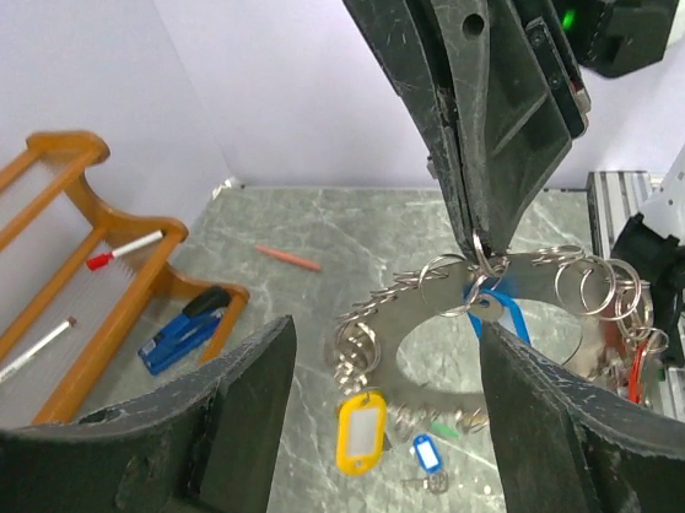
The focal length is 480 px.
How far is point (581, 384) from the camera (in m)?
0.097
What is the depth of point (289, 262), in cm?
81.1
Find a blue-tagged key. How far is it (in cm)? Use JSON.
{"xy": [424, 446], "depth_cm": 56.4}
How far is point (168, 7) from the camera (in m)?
0.777
